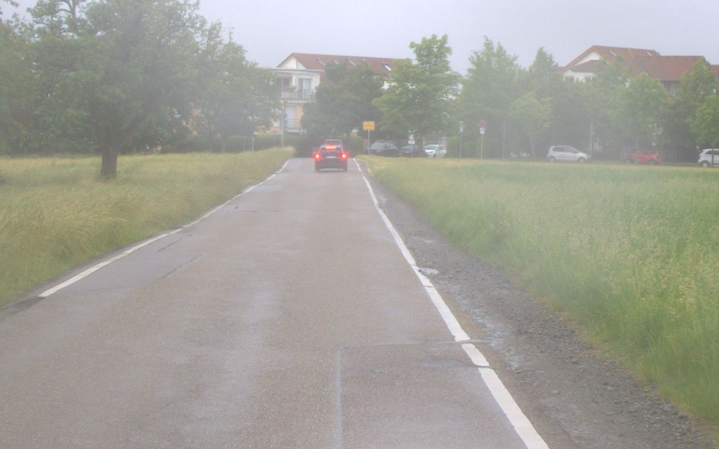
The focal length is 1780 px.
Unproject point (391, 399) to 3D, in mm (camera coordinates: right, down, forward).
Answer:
(202, 1107, 11388)

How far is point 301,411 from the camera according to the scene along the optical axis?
35.6 feet

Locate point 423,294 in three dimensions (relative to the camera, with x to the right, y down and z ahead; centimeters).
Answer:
(70, 76, 1961)

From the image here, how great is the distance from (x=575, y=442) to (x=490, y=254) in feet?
53.7

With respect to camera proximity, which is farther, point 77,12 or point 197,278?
point 77,12

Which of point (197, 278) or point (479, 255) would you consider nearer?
point (197, 278)

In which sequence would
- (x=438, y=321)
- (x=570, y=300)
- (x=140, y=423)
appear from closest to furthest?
(x=140, y=423) < (x=438, y=321) < (x=570, y=300)

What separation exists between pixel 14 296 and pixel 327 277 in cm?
397

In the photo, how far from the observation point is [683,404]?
36.7ft

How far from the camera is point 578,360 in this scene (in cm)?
1404

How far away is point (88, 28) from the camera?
60157 mm

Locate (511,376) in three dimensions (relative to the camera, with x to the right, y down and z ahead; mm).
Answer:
(1094, 1090, 12886)

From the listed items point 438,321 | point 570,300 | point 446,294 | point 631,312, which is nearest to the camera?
point 631,312

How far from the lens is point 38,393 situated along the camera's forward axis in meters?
11.3

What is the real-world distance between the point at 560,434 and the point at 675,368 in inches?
88.0

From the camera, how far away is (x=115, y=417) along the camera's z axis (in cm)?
1041

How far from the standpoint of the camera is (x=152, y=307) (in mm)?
17286

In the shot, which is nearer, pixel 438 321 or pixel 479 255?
pixel 438 321

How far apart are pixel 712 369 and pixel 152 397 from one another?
3.61 meters

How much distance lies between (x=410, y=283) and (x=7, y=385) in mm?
9732

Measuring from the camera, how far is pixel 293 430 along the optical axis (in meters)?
10.1

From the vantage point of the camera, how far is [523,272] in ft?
74.7

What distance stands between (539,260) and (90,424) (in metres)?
12.6
